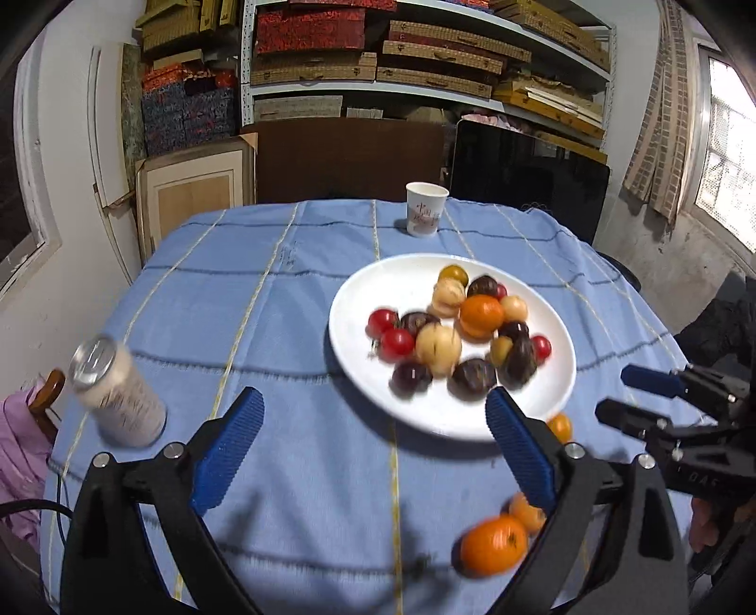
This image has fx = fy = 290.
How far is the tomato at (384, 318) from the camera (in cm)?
27.4
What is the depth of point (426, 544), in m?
0.15
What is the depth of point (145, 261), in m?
1.14
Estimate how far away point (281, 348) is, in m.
0.28
